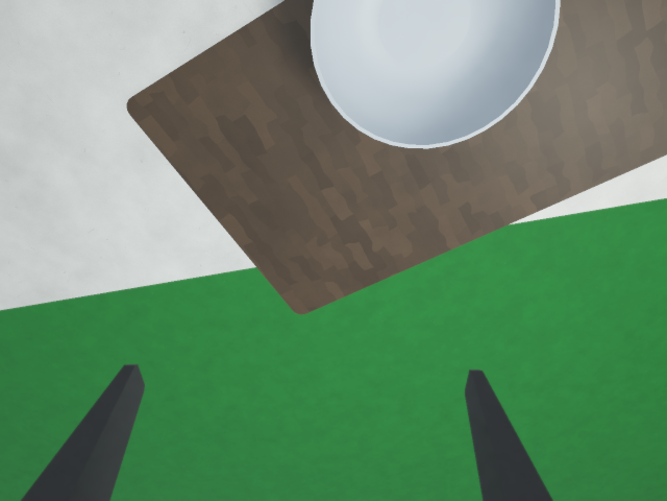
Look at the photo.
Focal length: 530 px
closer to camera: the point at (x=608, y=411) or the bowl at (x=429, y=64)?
The bowl at (x=429, y=64).
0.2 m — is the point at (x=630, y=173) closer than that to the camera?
No.
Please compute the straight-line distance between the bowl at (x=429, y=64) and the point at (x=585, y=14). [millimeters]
Roughly 118 mm.
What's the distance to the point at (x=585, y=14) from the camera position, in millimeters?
Roughly 393 mm.
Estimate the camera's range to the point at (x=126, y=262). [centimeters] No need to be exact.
Roughly 52 cm.
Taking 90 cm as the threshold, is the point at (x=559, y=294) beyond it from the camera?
Yes.
